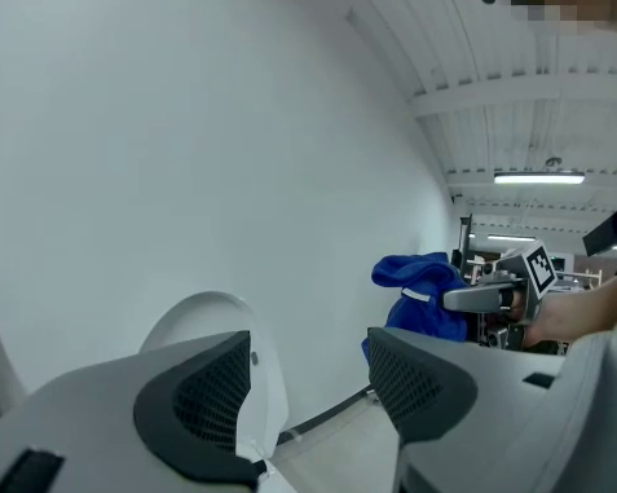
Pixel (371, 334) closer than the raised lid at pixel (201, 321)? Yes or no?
Yes
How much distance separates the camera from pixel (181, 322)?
37.8 centimeters
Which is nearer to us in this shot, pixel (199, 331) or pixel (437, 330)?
Pixel (437, 330)
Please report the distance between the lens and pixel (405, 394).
6.3 centimeters
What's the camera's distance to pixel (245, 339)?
8.6 centimeters
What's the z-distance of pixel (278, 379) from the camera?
49.4 centimeters
